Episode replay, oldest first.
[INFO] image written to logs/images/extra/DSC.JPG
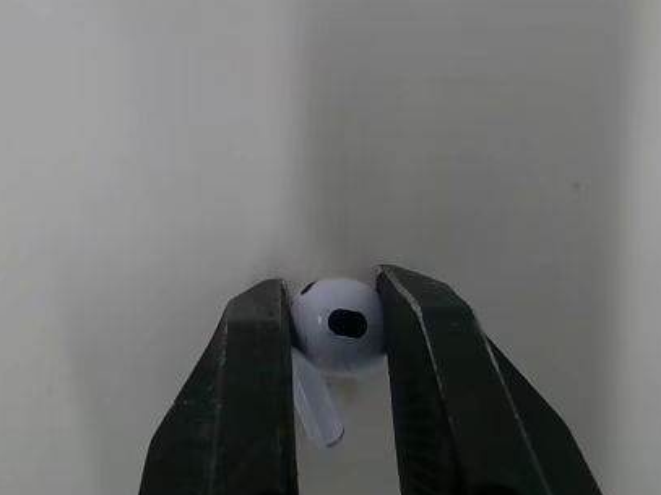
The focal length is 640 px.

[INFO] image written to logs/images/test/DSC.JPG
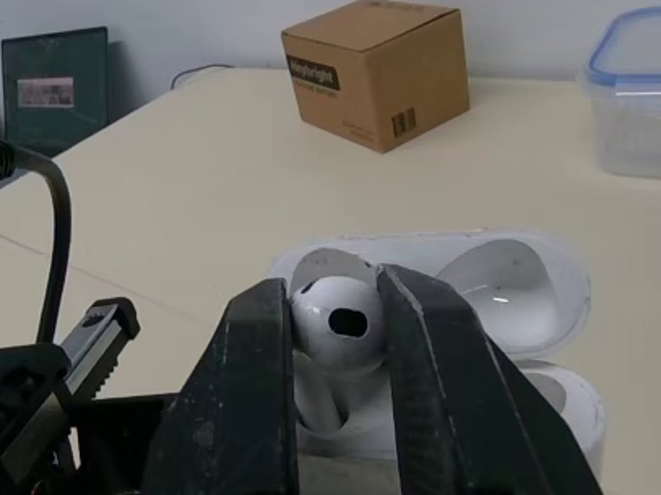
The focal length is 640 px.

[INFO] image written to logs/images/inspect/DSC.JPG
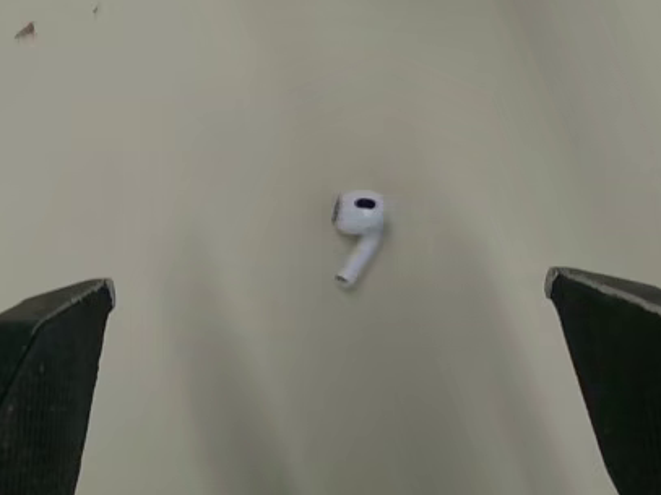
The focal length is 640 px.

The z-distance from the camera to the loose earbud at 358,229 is 184 mm.
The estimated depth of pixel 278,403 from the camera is 177 mm.
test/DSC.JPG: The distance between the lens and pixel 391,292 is 90 mm.
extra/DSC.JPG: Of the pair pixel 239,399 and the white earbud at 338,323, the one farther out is the white earbud at 338,323.
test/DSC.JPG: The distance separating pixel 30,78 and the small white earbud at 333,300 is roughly 1099 mm.
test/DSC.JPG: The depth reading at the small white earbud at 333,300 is 94 mm.
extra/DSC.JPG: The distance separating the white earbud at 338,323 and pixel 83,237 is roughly 43 mm.
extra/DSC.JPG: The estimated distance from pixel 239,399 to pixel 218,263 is 38 mm.
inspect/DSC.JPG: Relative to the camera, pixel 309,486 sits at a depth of 176 mm.
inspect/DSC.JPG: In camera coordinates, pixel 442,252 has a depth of 187 mm.
